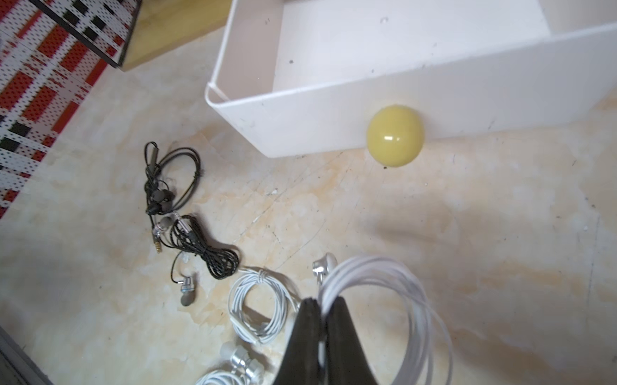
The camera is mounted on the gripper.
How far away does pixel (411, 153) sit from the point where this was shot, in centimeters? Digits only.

11.4

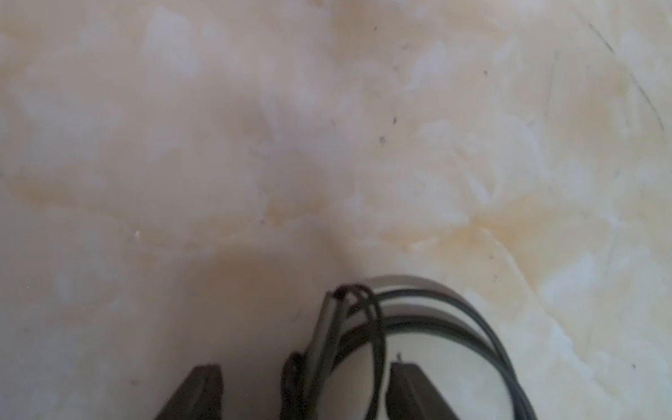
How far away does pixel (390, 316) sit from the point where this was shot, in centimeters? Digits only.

11.5

